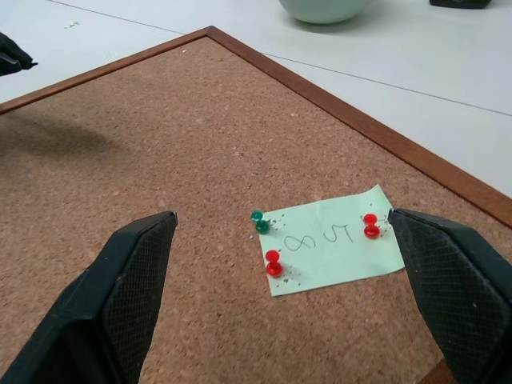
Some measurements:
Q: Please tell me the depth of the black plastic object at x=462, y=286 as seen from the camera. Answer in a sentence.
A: The black plastic object at x=462, y=286 lies at roughly 6.9 cm from the camera.
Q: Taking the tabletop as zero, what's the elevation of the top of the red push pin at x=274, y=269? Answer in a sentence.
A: The top of the red push pin at x=274, y=269 is 2.7 cm above the tabletop.
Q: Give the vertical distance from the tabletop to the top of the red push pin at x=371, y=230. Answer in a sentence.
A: Measured up from the tabletop, the highest point of the red push pin at x=371, y=230 is at 2.3 cm.
